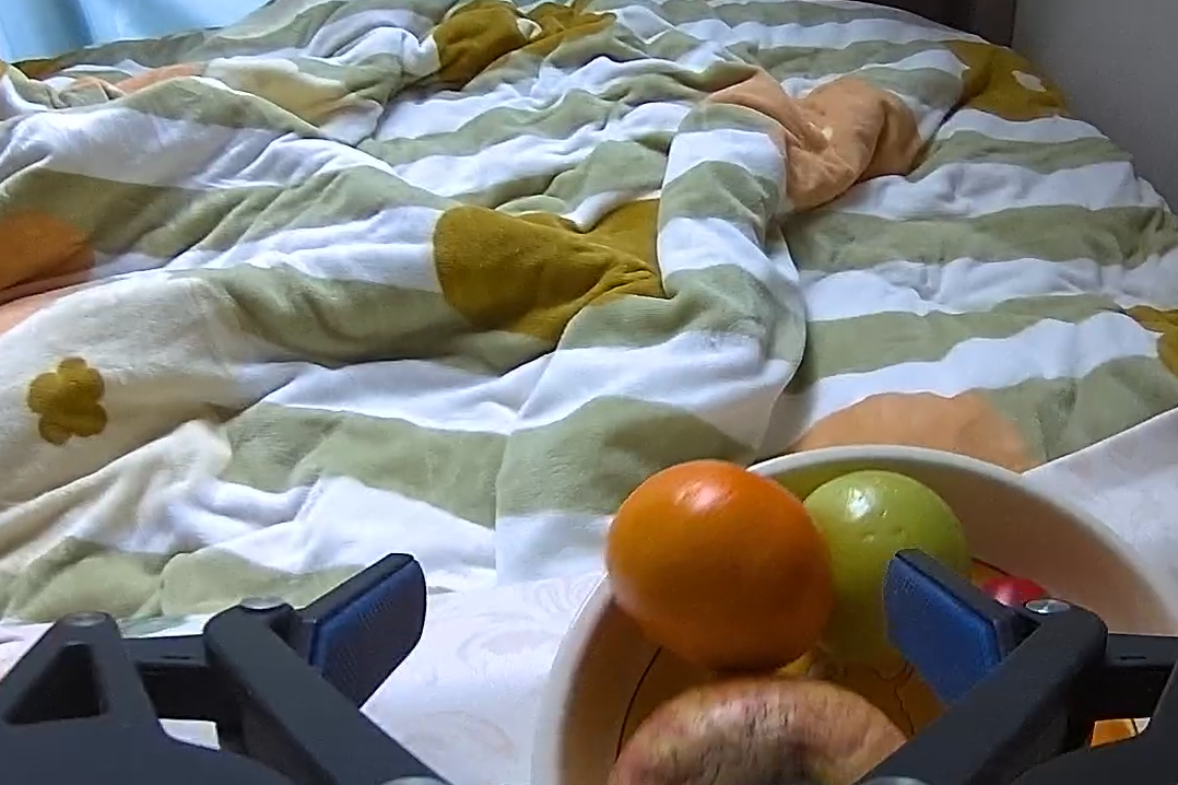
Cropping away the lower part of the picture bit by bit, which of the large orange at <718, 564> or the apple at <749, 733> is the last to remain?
the large orange
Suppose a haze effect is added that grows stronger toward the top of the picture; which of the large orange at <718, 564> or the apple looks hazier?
the large orange
